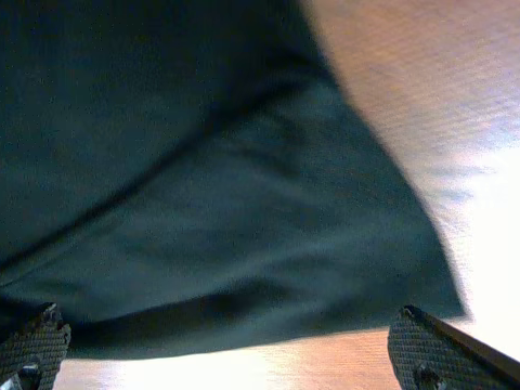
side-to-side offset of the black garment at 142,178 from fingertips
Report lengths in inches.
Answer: left: 1.8 inches
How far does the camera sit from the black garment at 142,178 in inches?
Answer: 7.4 inches
